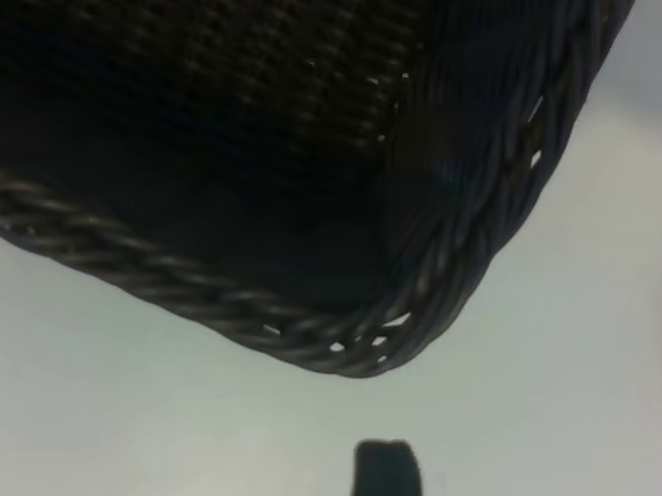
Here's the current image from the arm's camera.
Tell me the distance between the camera and the point at [570, 441]. Answer in centimeters. Approximately 22.6 centimetres.
Tell me how far into the scene the point at [84, 343] sits, measured from the camera. Answer in centimeters. Approximately 23.1 centimetres.
Is the camera more than 36 centimetres away from the point at [54, 407]? Nope.
distance from the point at [570, 441] to the point at [54, 407]? Answer in centimeters. Approximately 15.4 centimetres.
